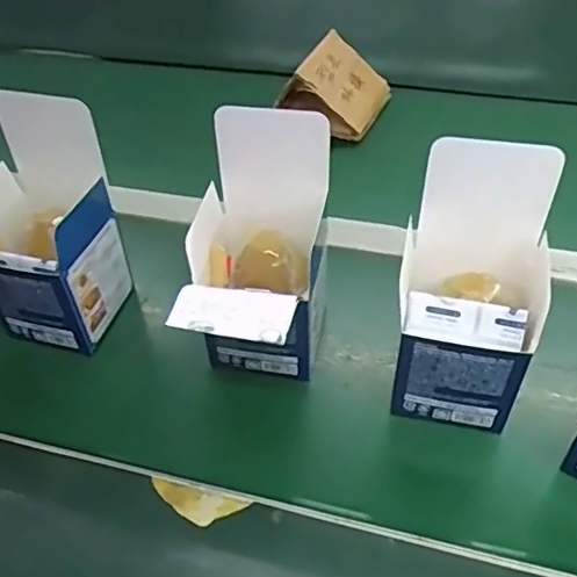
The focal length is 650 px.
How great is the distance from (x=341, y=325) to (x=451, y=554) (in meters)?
0.34

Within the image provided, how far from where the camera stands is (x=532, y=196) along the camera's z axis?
0.42 metres

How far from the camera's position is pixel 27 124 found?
48.4 cm

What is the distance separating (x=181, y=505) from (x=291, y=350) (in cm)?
13.3

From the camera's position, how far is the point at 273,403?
0.57 meters

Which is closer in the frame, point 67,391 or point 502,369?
point 502,369

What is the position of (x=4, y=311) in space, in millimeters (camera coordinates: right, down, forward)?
(-227, 19, 514)

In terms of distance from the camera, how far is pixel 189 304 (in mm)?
409

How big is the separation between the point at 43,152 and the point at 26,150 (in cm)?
1.3

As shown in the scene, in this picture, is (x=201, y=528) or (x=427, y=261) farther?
(x=427, y=261)

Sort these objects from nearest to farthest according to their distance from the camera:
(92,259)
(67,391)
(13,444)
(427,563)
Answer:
(427,563)
(13,444)
(92,259)
(67,391)

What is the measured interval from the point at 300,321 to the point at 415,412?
4.19 inches

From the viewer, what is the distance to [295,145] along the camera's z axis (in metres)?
0.44

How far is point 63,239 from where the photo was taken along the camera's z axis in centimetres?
45.8

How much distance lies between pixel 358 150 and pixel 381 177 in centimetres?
5.4

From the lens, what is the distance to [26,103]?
47.3 cm

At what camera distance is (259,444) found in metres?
0.61

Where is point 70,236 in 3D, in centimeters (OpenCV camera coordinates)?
(-15.7, -3.8, 46.4)

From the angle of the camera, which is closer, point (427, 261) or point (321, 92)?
point (427, 261)

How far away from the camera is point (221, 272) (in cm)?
48.3

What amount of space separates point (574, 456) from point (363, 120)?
43.6cm

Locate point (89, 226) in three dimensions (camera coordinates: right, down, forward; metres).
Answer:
(-0.150, -0.047, 0.487)

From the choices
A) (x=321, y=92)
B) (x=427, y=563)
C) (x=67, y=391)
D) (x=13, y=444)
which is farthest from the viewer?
(x=321, y=92)
